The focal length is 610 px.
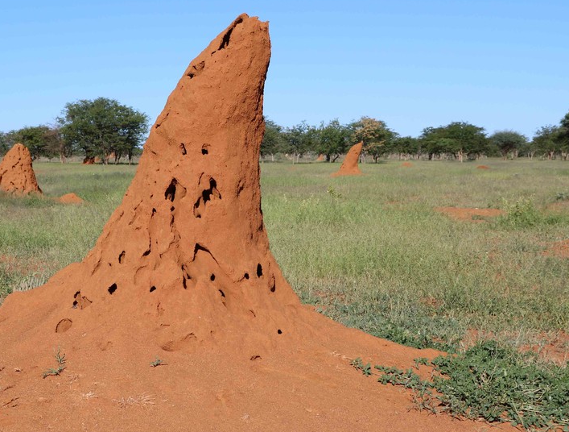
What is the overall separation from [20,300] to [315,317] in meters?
2.53

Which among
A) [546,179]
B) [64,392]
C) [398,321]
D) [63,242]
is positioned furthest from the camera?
[546,179]

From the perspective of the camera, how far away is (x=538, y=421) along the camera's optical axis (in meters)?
3.89

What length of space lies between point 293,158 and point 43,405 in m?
70.3

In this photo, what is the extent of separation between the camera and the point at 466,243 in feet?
35.7

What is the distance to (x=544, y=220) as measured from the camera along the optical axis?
13663 millimetres

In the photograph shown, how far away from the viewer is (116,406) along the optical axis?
12.1ft

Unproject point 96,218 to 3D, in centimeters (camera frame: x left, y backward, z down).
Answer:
(407, -1317, 6)

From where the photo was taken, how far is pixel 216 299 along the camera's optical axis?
4.66 m

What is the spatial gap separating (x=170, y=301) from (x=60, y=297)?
1092mm

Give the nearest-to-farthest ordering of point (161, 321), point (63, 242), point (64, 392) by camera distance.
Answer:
point (64, 392) < point (161, 321) < point (63, 242)

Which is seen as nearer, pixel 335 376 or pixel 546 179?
pixel 335 376

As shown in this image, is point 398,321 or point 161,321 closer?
point 161,321

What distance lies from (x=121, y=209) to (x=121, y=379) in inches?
65.1

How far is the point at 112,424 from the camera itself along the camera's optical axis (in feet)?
11.6

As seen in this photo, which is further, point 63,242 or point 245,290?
point 63,242

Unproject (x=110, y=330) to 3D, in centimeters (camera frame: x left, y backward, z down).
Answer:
(127, -447, 84)

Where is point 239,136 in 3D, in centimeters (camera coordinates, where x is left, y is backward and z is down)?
(37, -504, -65)

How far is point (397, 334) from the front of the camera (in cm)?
564

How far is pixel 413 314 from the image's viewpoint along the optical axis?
666cm

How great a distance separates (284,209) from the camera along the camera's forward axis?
574 inches

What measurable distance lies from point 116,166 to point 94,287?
4288 centimetres

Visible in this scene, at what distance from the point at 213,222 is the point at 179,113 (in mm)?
957
